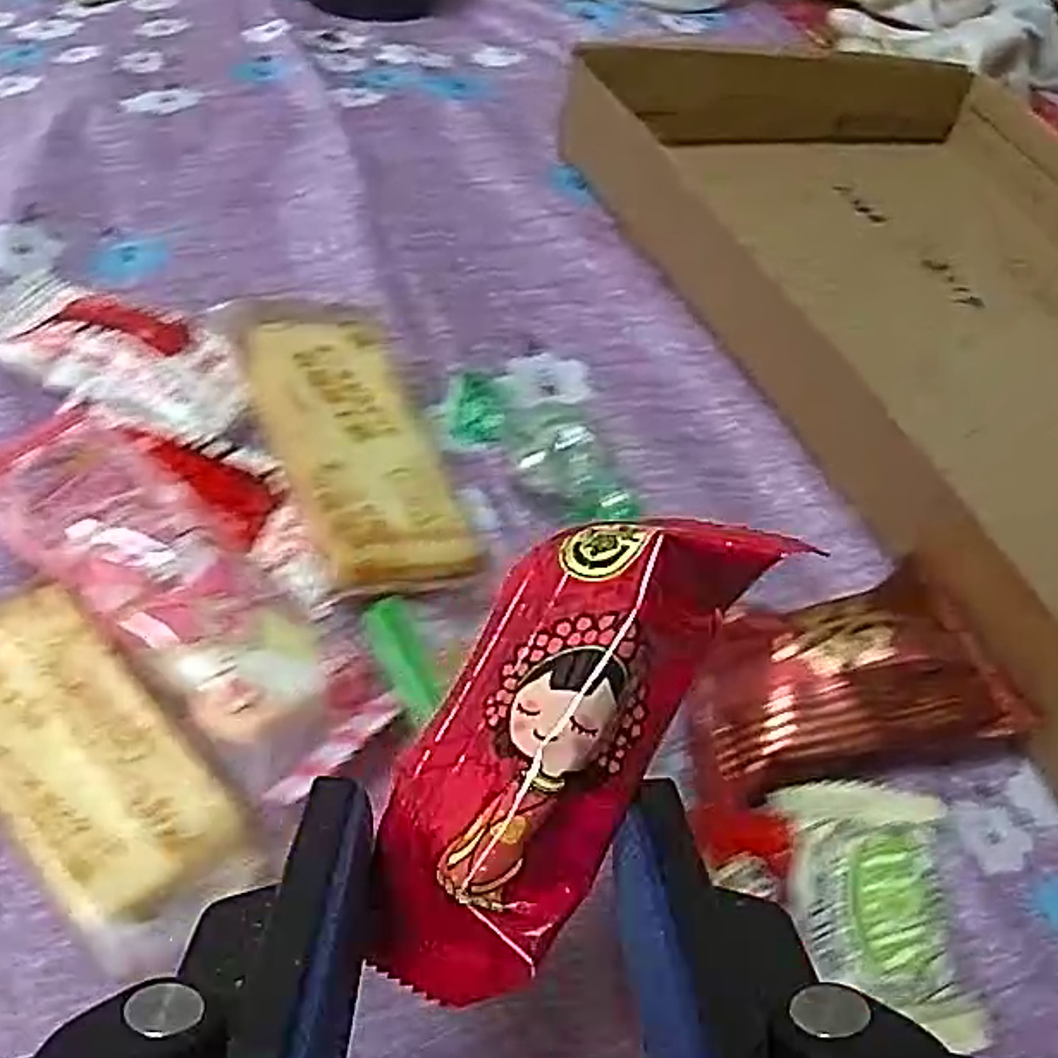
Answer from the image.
What's your best estimate of how long the red foil packet @ (516, 785) is, in m? Answer: Approx. 0.059 meters.
gripper aperture needed for the red foil packet @ (516, 785), in m? Answer: Approx. 0.023 meters.
Give me the depth of the red foil packet @ (516, 785). (Unit: m) Answer: Approx. 0.107 meters.
